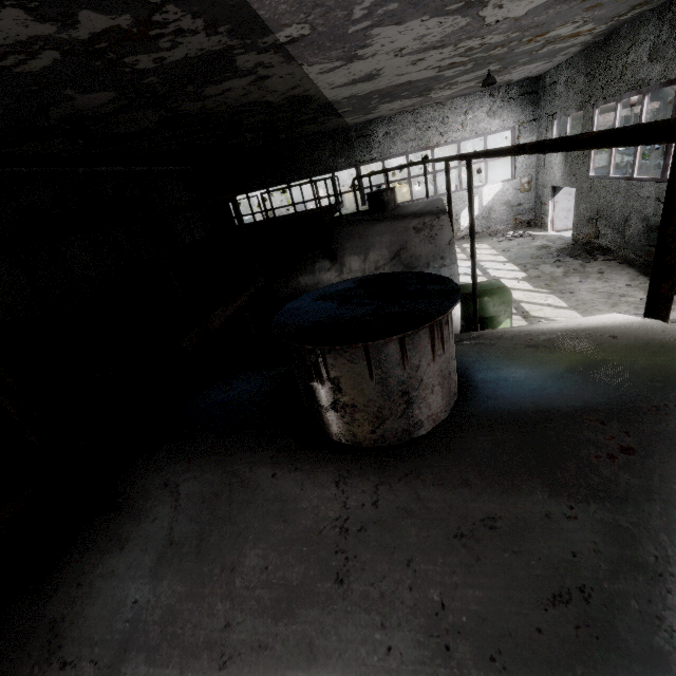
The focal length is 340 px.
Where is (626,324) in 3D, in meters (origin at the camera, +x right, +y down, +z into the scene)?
(1.44, -0.07, 1.69)

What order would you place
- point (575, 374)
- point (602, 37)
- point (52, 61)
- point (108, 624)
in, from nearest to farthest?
point (108, 624)
point (575, 374)
point (52, 61)
point (602, 37)

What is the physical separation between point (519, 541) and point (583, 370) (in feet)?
2.60

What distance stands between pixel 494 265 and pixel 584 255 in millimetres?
3126

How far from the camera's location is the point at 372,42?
6762 mm

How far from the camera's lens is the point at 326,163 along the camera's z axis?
18547 mm

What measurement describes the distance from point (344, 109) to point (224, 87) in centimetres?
700

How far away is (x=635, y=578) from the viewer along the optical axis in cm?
88

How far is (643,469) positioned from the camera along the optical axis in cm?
104

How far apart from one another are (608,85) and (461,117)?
6881 millimetres

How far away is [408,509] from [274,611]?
51cm

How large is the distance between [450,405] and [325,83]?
33.6 feet

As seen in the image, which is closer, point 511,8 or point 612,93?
point 511,8

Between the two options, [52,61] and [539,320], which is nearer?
[52,61]

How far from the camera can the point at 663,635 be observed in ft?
2.67

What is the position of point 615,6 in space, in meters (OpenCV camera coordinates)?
(6.71, -8.01, 8.18)

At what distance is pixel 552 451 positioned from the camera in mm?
1144

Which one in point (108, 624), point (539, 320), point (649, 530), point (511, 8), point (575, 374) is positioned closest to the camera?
point (649, 530)

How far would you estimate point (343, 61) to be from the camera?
748 cm

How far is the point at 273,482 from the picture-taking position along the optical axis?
1307 mm

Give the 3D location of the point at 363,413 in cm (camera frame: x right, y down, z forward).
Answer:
(10, 28, 125)

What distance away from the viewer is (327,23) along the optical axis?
18.0ft

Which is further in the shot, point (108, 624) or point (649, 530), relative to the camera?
point (108, 624)
